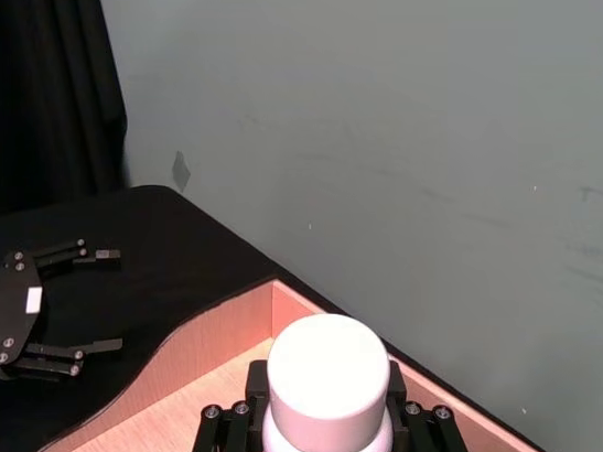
### pixel column 32, row 405 vs pixel column 409, row 450, which is further away
[A] pixel column 409, row 450
[B] pixel column 32, row 405
B

### How far is pixel column 555, row 111 from me, looking through this camera?
[A] 297 mm
[B] 454 mm
[C] 1067 mm
[D] 696 mm
A

### Say the depth of pixel column 92, row 107.
[A] 1326 mm
[B] 851 mm
B

### What's the z-distance of pixel column 329, row 422 from the camera?
[A] 66 mm
[B] 109 mm
B

### Say the depth of pixel column 412, row 384.
[A] 472 mm
[B] 899 mm
[C] 247 mm
C

